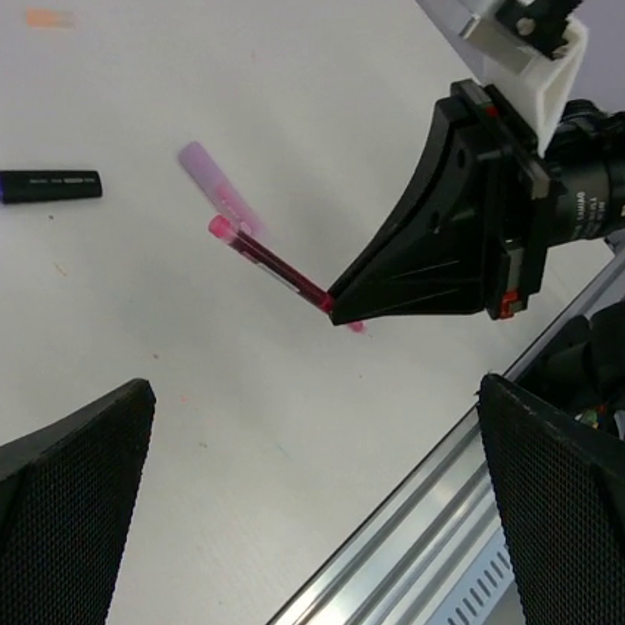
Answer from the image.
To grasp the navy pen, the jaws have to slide left.
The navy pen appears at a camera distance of 431 millimetres.
